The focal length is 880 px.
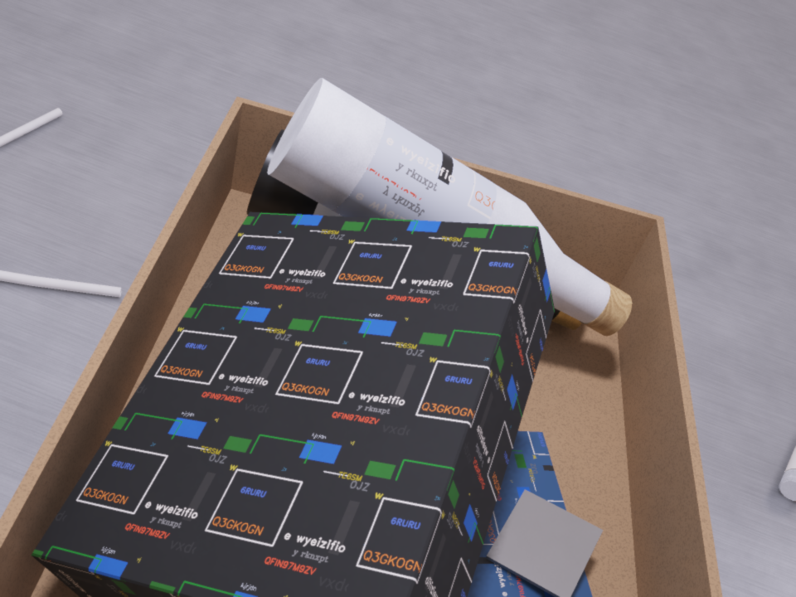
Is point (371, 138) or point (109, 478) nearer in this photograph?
point (109, 478)

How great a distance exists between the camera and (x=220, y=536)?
1.084 feet

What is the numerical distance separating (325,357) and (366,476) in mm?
66

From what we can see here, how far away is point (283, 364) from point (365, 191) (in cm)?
12.5

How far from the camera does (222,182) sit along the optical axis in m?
0.585

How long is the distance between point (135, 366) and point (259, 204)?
0.135 meters

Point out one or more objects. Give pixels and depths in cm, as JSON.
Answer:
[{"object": "tile", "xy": [545, 545], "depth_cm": 44.9}]

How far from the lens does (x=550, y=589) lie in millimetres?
433

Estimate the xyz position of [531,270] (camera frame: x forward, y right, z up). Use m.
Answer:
(0.398, 0.061, 0.013)

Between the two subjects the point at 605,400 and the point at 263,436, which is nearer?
the point at 263,436

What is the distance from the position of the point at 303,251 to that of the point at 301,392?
0.089 metres

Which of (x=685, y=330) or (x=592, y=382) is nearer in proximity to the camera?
(x=592, y=382)

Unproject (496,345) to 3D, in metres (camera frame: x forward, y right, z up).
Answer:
(0.360, 0.040, -0.019)

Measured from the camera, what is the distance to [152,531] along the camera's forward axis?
0.340 meters

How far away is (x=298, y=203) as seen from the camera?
0.546 metres

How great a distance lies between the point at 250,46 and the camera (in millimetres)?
783

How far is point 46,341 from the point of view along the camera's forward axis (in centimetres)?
49.5

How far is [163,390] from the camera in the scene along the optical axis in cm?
39.1
